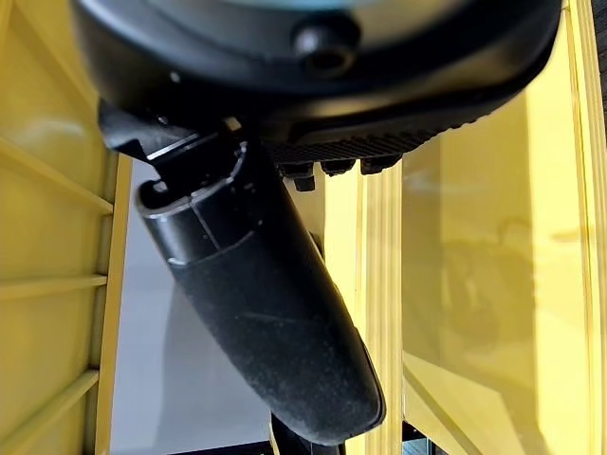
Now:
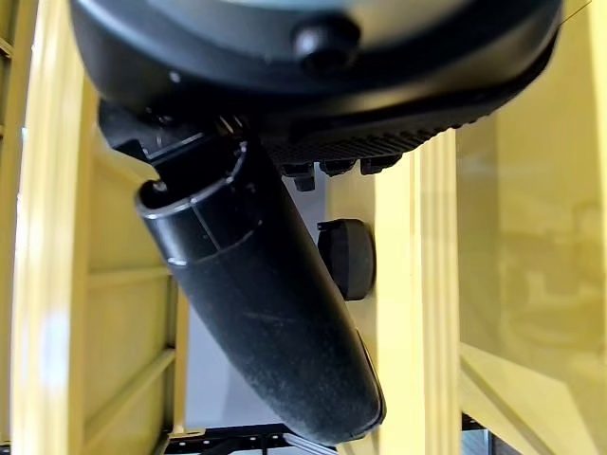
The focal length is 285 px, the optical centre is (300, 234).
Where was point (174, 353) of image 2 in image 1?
[97, 374]
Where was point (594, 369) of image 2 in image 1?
[523, 377]
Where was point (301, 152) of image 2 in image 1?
on the gripper
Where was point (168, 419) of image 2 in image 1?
[88, 447]
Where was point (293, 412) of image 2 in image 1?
on the gripper
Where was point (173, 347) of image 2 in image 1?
[96, 368]
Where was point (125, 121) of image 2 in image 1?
on the gripper
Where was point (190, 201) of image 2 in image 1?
on the gripper
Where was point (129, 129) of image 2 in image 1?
on the gripper
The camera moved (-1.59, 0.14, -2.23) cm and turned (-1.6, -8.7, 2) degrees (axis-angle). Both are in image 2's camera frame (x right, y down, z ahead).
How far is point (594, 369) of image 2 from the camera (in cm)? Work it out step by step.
In image 1: (523, 377)
Lens distortion: too large to triangulate
Depth by eye ≈ 48.1 cm
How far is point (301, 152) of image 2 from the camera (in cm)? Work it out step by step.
In image 1: it moves with the camera, so can't triangulate
Depth by eye ≈ 8.5 cm
